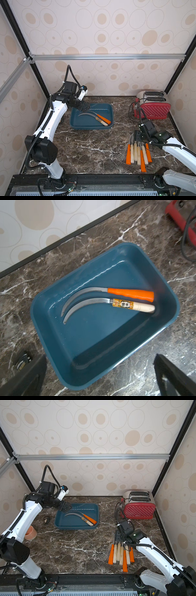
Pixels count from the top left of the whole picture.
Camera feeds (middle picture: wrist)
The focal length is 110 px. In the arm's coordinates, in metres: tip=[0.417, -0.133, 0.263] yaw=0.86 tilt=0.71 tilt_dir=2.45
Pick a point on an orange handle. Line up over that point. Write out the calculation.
Orange handle: pixel (130, 294)
Going straight down, the gripper lands at: (101, 336)
Gap right in the picture ≈ 0.090 m
Gap up in the picture ≈ 0.120 m
Picture right, in the arm's axes = (cos(yaw), sin(yaw)) = (cos(0.86), sin(0.86)) = (0.652, 0.758)
Picture up, in the arm's axes = (-sin(yaw), cos(yaw)) = (-0.758, 0.652)
Move = gap right · picture right + gap up · picture up = 0.090 · (0.652, 0.758) + 0.120 · (-0.758, 0.652) = (-0.032, 0.146) m
New position = tip + move = (0.417, -0.133) + (-0.032, 0.146) = (0.385, 0.013) m
Length of the move = √((-0.032)² + 0.146²) = 0.149 m
Already lined up (within 0.02 m)? 0.149 ≥ 0.02, so no
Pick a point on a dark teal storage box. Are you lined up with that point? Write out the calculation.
Dark teal storage box: pixel (98, 344)
Going straight down, the gripper lands at: (101, 336)
Gap right in the picture ≈ -0.011 m
Gap up in the picture ≈ -0.020 m
Picture right, in the arm's axes = (cos(yaw), sin(yaw)) = (cos(0.86), sin(0.86)) = (0.652, 0.758)
Picture up, in the arm's axes = (-sin(yaw), cos(yaw)) = (-0.758, 0.652)
Move = gap right · picture right + gap up · picture up = -0.011 · (0.652, 0.758) + (-0.020) · (-0.758, 0.652) = (0.008, -0.021) m
New position = tip + move = (0.417, -0.133) + (0.008, -0.021) = (0.425, -0.154) m
Length of the move = √(0.008² + (-0.021)²) = 0.022 m
Lined up (within 0.02 m)? 0.022 ≥ 0.02, so no
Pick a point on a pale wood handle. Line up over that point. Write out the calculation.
Pale wood handle: pixel (135, 306)
Going straight down, the gripper lands at: (101, 336)
Gap right in the picture ≈ 0.100 m
Gap up in the picture ≈ 0.081 m
Picture right, in the arm's axes = (cos(yaw), sin(yaw)) = (cos(0.86), sin(0.86)) = (0.652, 0.758)
Picture up, in the arm's axes = (-sin(yaw), cos(yaw)) = (-0.758, 0.652)
Move = gap right · picture right + gap up · picture up = 0.100 · (0.652, 0.758) + 0.081 · (-0.758, 0.652) = (0.004, 0.129) m
New position = tip + move = (0.417, -0.133) + (0.004, 0.129) = (0.421, -0.004) m
Length of the move = √(0.004² + 0.129²) = 0.129 m
Already lined up (within 0.02 m)? 0.129 ≥ 0.02, so no
